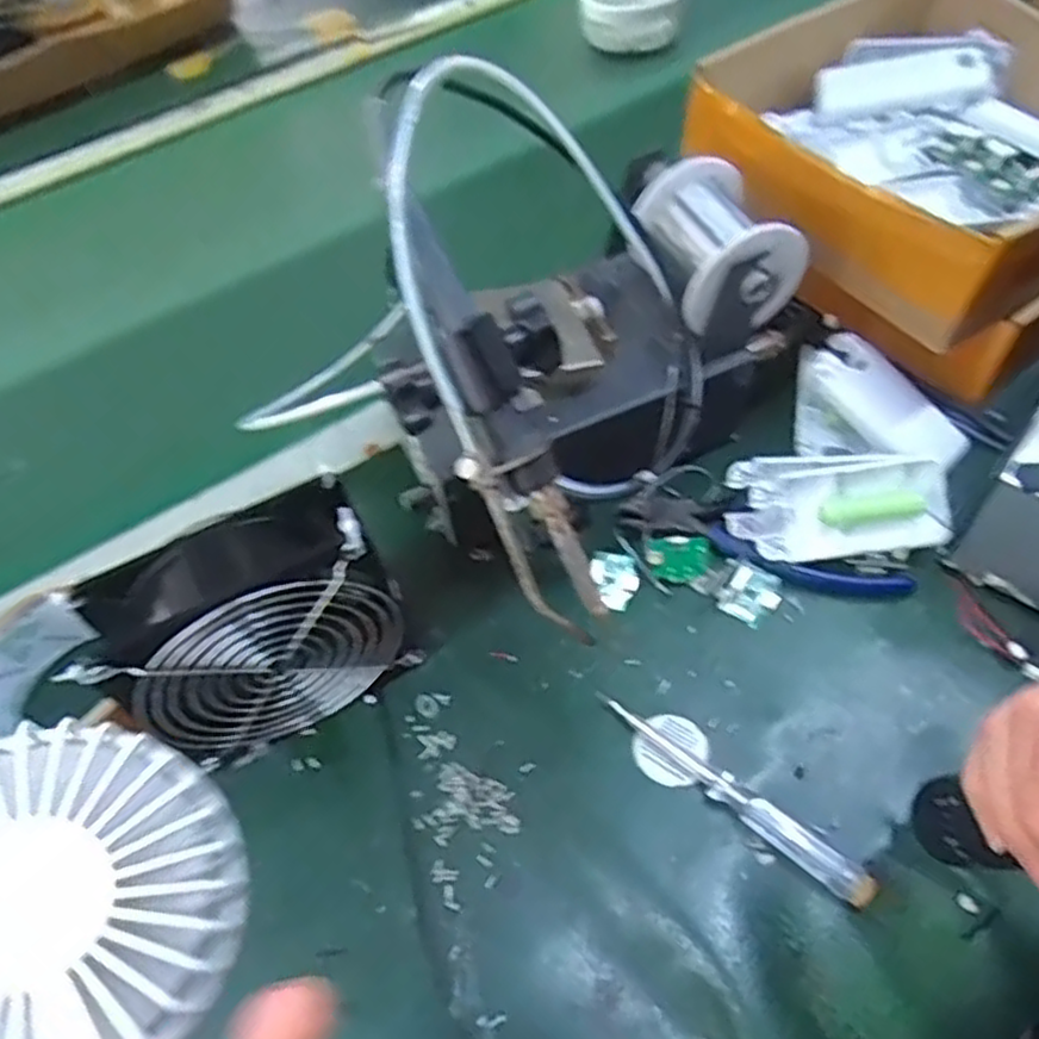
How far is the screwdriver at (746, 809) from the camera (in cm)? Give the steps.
Edge pixels: (603, 702), (875, 897)
Physical span parallel to the image plane ≈ 15.1 cm
Apparent span = √((875 - 603)² + (897 - 702)²) = 335 px
Focal length ≈ 830 px
Depth = focal length × physical span / apparent span = 830 × 15.1 / 335 = 37.4 cm
